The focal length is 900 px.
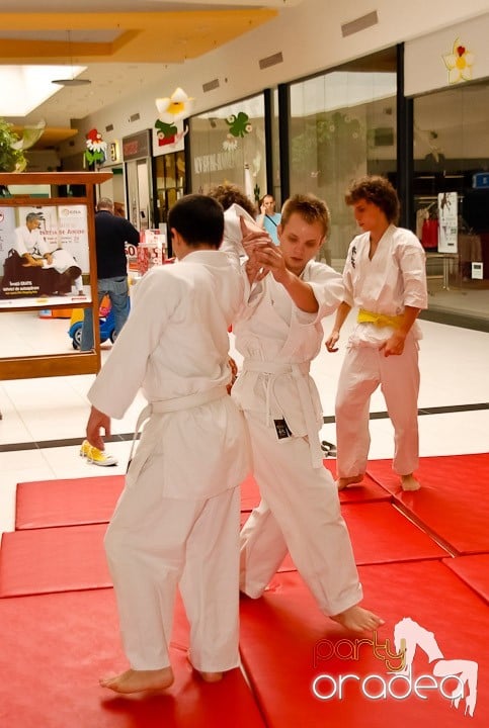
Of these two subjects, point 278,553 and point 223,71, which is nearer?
point 278,553

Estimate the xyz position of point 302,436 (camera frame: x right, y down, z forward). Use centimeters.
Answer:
(19, 24, 293)

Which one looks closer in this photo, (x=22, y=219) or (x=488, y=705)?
(x=488, y=705)

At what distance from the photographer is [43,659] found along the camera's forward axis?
2.77 m

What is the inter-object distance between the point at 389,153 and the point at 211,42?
497 centimetres

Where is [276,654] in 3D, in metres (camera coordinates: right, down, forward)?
(0.10, 0.90, 2.78)

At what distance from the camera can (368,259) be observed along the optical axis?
4.33 metres

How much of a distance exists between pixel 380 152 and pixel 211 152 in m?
7.08

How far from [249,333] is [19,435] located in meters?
3.33

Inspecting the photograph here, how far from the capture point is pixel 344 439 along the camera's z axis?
14.3 ft

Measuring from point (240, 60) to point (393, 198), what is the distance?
12.9 m

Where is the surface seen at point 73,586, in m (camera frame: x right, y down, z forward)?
(-0.63, 0.82, 3.29)

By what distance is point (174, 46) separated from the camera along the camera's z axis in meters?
15.6

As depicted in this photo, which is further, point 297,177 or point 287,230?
point 297,177

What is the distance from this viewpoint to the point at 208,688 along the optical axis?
260 cm

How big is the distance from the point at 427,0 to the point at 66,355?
6.56m

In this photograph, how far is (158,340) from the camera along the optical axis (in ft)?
8.02

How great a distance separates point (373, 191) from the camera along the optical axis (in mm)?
4203

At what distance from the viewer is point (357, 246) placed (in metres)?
4.44

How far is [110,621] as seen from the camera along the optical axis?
3.03 metres

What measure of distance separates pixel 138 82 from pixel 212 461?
2031 centimetres

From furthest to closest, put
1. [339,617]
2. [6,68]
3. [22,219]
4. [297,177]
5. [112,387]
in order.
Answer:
1. [6,68]
2. [297,177]
3. [22,219]
4. [339,617]
5. [112,387]

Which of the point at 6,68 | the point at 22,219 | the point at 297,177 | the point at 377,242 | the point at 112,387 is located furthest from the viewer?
the point at 6,68
